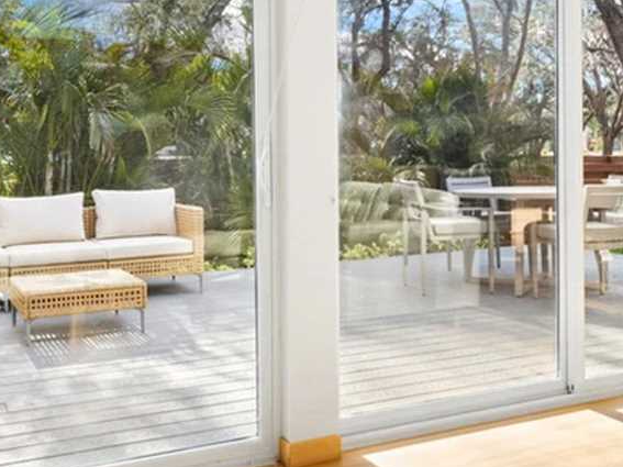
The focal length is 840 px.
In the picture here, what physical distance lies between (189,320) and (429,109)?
125 centimetres

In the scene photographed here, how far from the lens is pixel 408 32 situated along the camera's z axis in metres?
3.24

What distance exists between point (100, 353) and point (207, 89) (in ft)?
3.19

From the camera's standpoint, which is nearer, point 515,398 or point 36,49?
point 36,49

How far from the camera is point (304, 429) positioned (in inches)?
120

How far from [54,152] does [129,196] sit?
29cm

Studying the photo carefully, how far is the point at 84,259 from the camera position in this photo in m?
2.83

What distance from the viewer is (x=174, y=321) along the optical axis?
2.97m

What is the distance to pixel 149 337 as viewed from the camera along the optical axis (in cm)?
294

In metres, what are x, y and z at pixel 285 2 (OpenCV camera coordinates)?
(-0.09, -0.82, 2.90)

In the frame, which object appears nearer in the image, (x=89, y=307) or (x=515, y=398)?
(x=89, y=307)

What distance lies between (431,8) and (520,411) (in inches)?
66.9

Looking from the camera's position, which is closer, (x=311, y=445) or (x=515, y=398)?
(x=311, y=445)

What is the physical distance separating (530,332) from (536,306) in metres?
0.12

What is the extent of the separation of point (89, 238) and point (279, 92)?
2.70ft

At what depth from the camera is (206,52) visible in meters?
2.90

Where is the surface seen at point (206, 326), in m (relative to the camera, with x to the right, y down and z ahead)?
(-0.38, 0.33, 3.02)

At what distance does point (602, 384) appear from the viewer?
378 centimetres

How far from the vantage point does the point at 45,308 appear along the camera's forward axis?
109 inches

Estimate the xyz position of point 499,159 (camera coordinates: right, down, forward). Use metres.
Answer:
(0.78, -0.31, 3.49)

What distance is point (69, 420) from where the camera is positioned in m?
2.80
